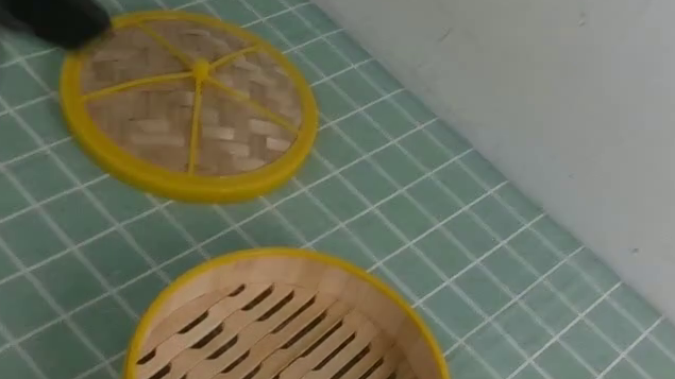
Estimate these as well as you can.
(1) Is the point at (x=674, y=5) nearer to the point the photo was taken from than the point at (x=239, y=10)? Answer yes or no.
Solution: Yes
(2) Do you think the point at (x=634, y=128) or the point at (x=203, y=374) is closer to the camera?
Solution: The point at (x=203, y=374)
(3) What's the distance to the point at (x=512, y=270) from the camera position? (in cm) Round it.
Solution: Approx. 87cm
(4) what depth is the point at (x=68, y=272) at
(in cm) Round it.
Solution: Approx. 74cm
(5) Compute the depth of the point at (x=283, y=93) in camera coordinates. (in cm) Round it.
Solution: Approx. 90cm
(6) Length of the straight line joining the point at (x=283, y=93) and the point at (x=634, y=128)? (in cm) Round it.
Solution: Approx. 32cm
